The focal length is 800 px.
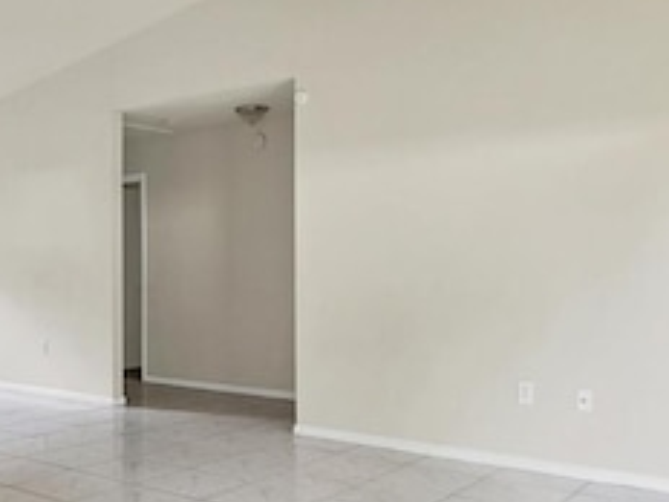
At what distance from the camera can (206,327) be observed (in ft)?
26.3

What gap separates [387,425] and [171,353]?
3.41 m

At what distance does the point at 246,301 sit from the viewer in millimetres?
7727

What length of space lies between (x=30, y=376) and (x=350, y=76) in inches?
164

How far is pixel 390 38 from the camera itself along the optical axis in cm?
557

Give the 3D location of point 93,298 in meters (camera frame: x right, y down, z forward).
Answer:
(-2.17, 0.42, 6.88)

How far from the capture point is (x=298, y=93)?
583 centimetres

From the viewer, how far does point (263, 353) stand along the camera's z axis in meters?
7.66

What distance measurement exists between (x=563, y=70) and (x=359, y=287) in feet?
5.96

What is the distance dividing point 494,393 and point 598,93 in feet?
6.05

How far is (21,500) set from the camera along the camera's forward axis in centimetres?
395

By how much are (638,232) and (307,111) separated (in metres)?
2.25

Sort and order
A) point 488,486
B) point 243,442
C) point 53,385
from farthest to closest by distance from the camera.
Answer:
point 53,385 > point 243,442 > point 488,486

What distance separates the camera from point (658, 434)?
189 inches

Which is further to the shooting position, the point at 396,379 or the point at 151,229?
the point at 151,229

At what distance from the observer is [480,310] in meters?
5.23

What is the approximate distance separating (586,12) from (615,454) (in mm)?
2499

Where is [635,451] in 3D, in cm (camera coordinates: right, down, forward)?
(159, 111, 486)

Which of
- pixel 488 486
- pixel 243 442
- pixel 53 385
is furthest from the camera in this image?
pixel 53 385

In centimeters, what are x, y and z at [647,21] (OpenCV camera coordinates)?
(163, -124, 484)

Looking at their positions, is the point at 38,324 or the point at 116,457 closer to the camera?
the point at 116,457

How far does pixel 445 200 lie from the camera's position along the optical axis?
536 cm
